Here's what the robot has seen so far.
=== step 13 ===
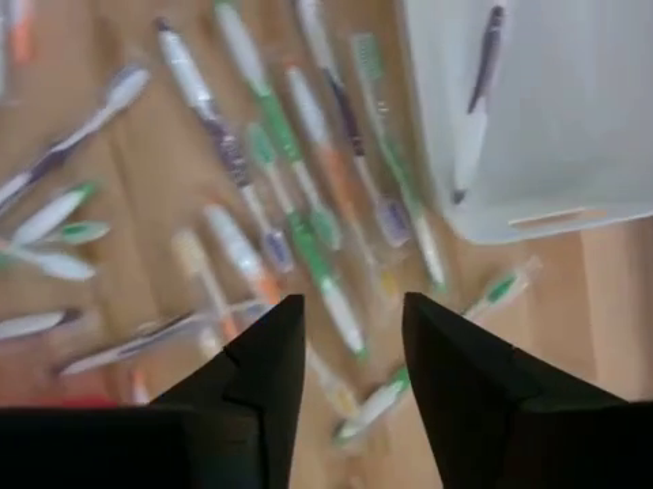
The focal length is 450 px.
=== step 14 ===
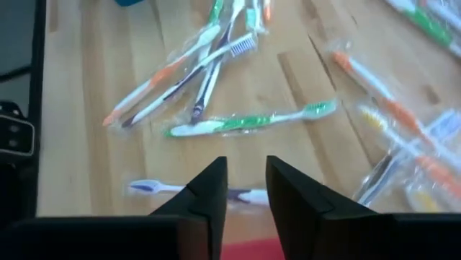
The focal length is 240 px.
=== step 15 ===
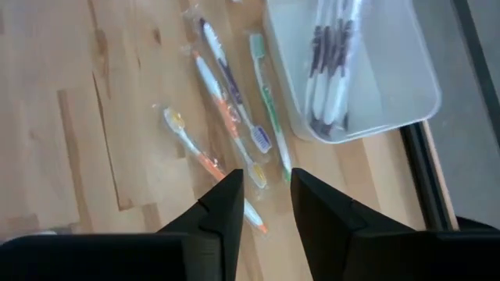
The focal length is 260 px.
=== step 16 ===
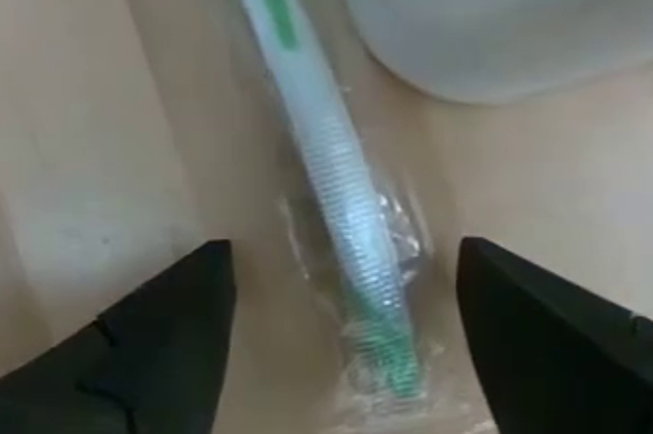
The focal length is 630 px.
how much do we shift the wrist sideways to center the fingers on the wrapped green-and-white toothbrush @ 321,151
Left by 7 mm
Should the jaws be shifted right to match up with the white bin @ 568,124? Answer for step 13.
Yes
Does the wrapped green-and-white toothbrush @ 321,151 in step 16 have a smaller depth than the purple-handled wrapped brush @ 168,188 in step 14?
Yes
